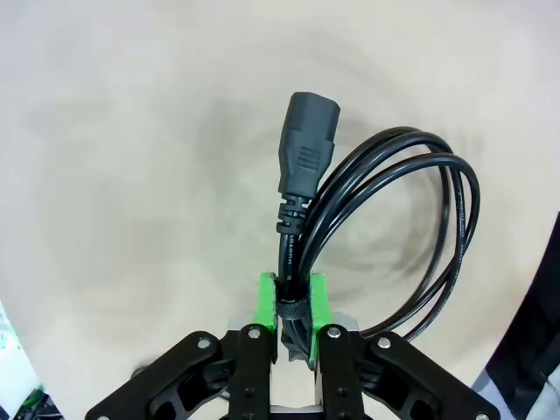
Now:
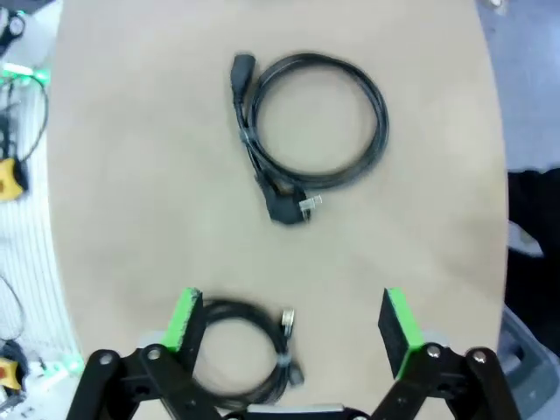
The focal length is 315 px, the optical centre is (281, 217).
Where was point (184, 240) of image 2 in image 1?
[141, 304]
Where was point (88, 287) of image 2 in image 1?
[31, 317]
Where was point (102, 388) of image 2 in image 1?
on the gripper
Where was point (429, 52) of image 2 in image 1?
[522, 127]
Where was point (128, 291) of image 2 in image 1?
[77, 334]
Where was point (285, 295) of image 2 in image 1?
hidden
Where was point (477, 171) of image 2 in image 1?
[507, 278]
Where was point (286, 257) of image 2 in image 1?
hidden
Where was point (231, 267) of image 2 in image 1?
hidden
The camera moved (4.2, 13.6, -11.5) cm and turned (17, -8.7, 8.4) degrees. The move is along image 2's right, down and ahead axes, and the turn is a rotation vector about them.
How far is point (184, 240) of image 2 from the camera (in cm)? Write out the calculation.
Match in image 1: (141, 304)
Lens distortion: too large to triangulate
Depth by eye ~ 34.4 cm
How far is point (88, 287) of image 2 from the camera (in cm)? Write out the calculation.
Match in image 1: (31, 317)
Lens distortion: too large to triangulate
Depth by eye ~ 36.9 cm
